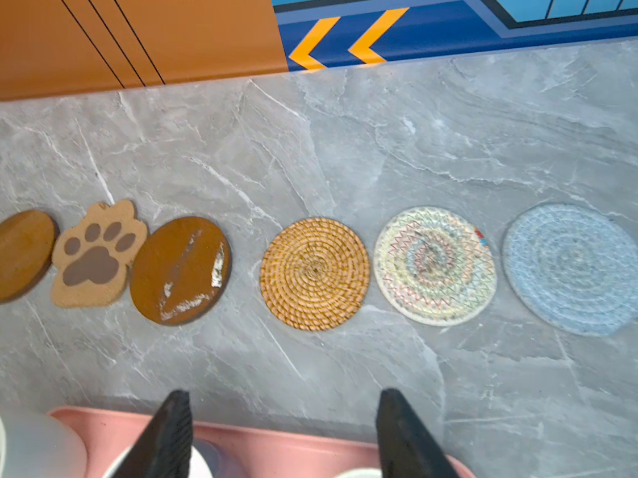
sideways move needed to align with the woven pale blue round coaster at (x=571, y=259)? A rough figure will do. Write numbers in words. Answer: Right: twenty-four centimetres.
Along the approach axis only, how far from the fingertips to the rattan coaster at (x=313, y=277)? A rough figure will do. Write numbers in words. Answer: Twenty-three centimetres.
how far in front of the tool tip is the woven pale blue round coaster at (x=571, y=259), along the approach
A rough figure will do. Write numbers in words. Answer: Twenty centimetres.
